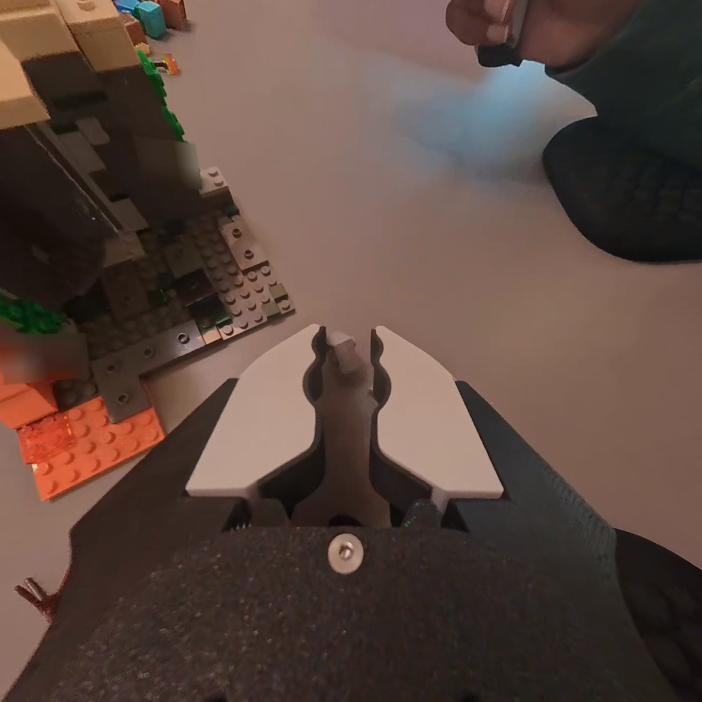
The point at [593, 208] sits 0.20 metres from the camera.
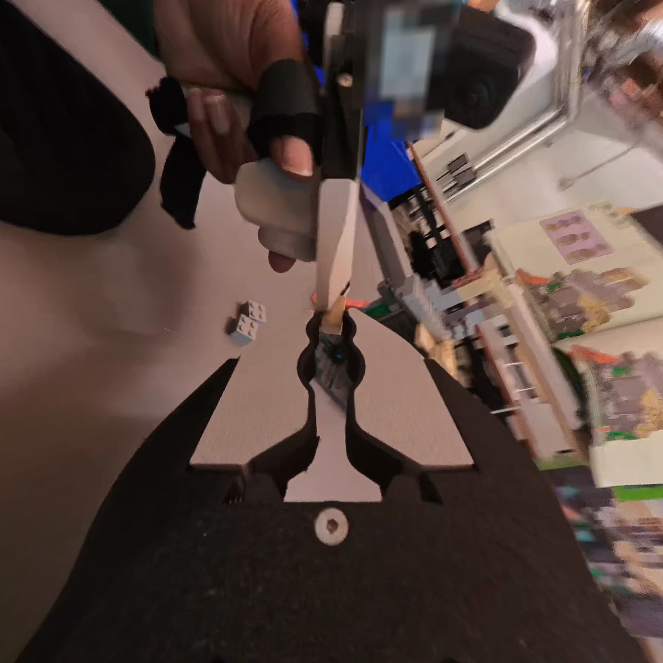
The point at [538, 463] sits 0.44 metres from the camera.
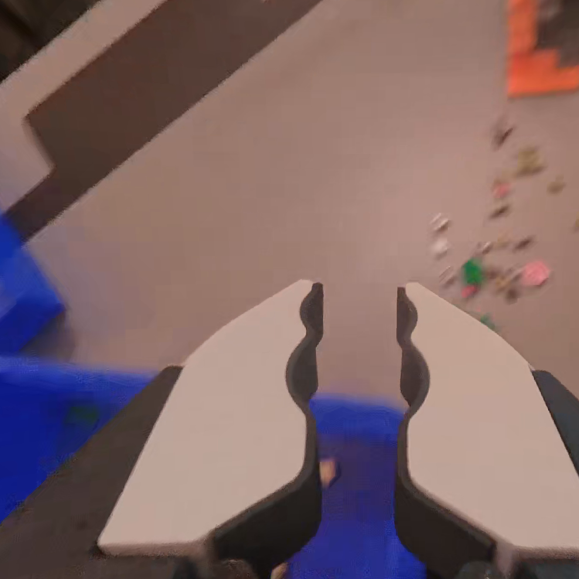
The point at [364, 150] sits 0.36 metres from the camera.
